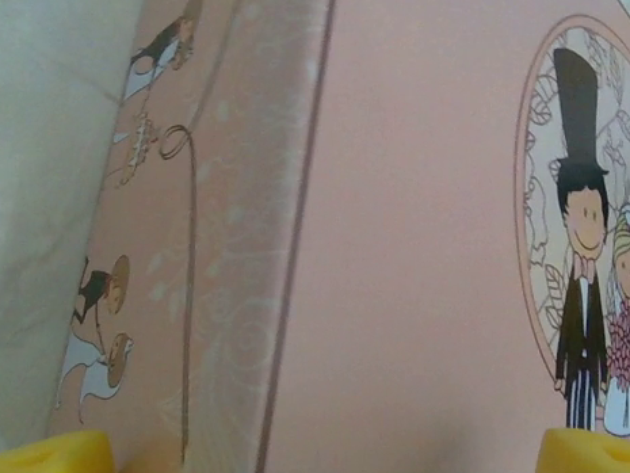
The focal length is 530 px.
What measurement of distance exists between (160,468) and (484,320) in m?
0.067

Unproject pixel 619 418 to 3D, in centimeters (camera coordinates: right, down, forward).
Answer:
(9.0, 5.4, 15.3)

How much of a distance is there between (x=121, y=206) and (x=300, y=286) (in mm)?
65

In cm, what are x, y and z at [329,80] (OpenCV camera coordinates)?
(0.2, -2.4, 8.4)

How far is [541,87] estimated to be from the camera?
0.432 ft

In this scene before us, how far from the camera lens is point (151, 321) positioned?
0.319 ft

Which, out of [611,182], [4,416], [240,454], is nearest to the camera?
[240,454]

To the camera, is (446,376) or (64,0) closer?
(446,376)

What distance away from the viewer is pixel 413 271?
0.093 meters

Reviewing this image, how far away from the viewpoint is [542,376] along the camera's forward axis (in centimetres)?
12.2

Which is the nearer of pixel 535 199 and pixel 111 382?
pixel 111 382

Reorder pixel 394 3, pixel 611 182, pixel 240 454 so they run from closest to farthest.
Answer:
pixel 240 454 → pixel 394 3 → pixel 611 182

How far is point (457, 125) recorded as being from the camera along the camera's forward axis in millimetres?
106

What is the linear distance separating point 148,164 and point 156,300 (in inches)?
1.36

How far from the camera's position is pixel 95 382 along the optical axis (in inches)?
4.30

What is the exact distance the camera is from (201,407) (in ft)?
0.257

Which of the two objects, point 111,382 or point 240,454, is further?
point 111,382

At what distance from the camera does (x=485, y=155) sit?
0.112 m

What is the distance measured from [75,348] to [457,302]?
0.087m

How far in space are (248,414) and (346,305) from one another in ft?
0.073

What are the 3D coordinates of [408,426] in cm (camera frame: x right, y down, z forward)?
(1.6, 3.2, 8.9)

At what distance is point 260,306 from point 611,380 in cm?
12.5

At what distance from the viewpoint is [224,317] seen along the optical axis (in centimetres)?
8.0
